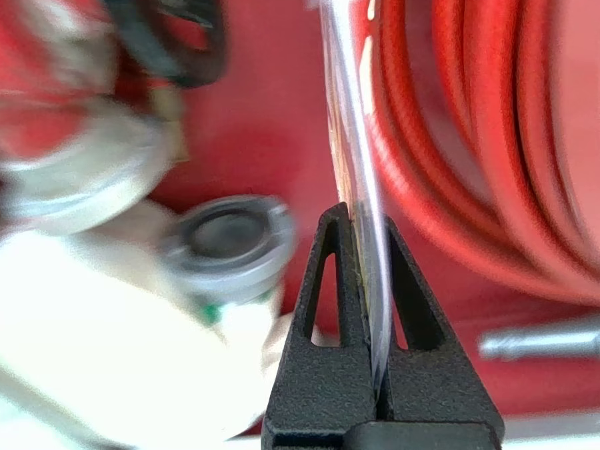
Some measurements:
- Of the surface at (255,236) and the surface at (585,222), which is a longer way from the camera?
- Farther: the surface at (255,236)
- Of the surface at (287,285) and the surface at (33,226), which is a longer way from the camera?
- Farther: the surface at (287,285)
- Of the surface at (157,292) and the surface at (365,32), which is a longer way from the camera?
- Farther: the surface at (157,292)
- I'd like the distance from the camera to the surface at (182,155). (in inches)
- Looks like 13.1 inches.
